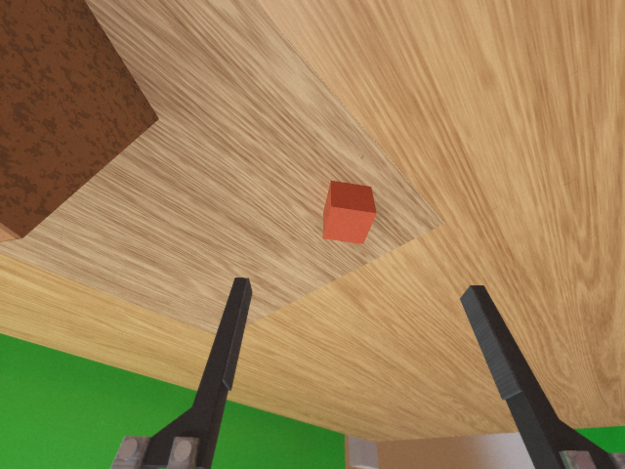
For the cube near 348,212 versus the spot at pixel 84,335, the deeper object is the spot at pixel 84,335.
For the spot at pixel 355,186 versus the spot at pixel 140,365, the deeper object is the spot at pixel 140,365.
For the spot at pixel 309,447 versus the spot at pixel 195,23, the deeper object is the spot at pixel 309,447.
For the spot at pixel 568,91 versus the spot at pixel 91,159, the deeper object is the spot at pixel 568,91.
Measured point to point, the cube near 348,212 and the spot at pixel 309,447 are 92.7 centimeters apart.
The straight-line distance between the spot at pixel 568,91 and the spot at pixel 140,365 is 57.0 centimeters.
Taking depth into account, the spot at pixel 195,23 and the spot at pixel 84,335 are 41.0 centimeters apart.
